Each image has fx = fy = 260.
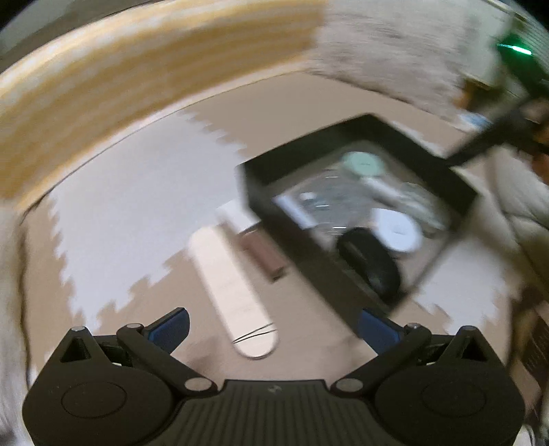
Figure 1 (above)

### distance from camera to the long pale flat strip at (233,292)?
215mm

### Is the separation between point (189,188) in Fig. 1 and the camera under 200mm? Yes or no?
no

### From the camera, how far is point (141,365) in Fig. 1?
71mm

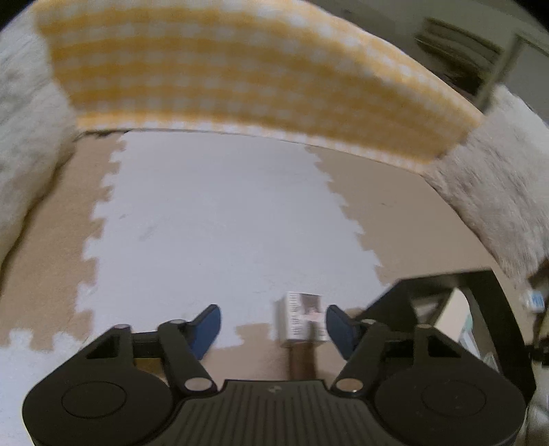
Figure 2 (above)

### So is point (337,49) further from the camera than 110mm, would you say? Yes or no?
yes

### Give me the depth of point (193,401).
53mm

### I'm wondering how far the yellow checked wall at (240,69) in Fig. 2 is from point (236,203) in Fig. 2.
181mm

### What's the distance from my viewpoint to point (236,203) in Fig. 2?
264mm

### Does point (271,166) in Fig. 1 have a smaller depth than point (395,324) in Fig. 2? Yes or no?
no

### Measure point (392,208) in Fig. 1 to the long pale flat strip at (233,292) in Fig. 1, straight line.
206mm

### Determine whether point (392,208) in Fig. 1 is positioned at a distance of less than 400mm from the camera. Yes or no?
yes

